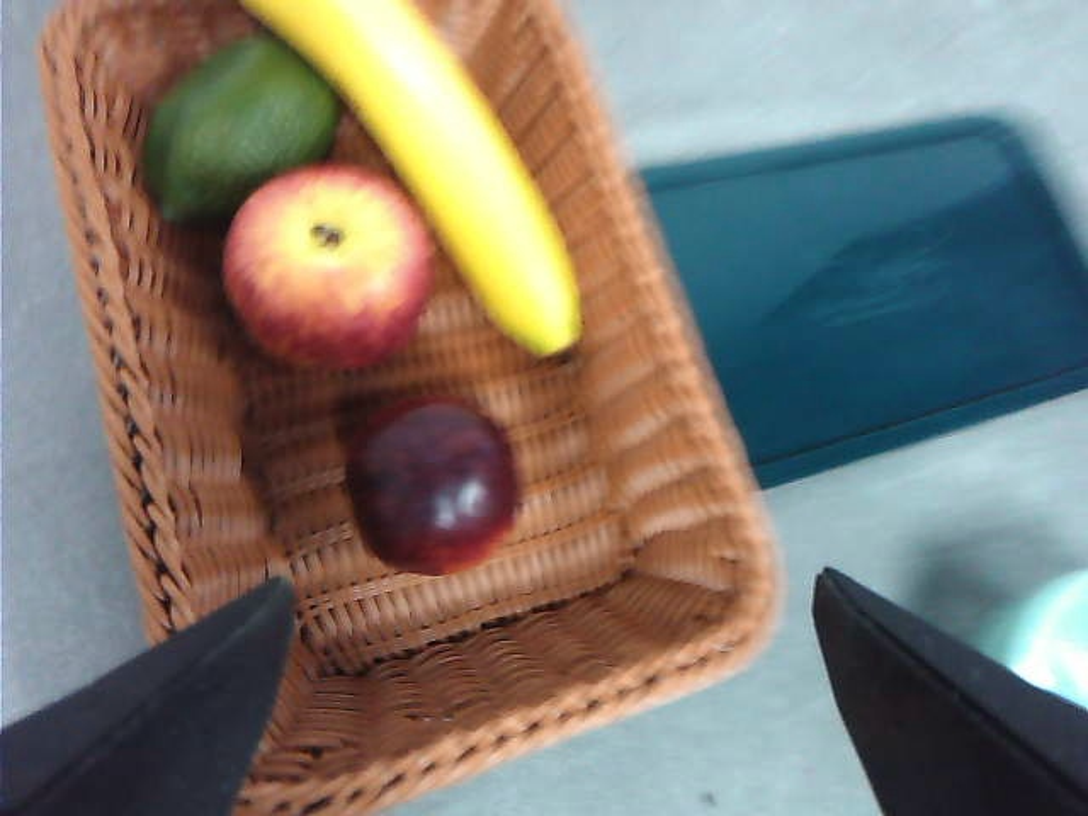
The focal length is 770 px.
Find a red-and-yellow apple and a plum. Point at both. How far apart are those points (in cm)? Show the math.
Red-and-yellow apple: pixel (327, 262), depth: about 24.7 cm
Plum: pixel (434, 485), depth: about 24.4 cm
Gap across the image: about 7.9 cm
Depth gap = 24.7 - 24.4 = 0.3 cm
Distance = sqrt(gap across the image^2 + depth gap^2) = sqrt(7.9^2 + 0.3^2) = 7.9 cm
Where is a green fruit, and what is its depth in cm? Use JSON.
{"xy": [240, 119], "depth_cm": 27.2}
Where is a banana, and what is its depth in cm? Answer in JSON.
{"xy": [434, 153], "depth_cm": 28.3}
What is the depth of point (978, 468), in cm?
37.2
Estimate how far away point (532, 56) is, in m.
0.32
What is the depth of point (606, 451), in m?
0.32
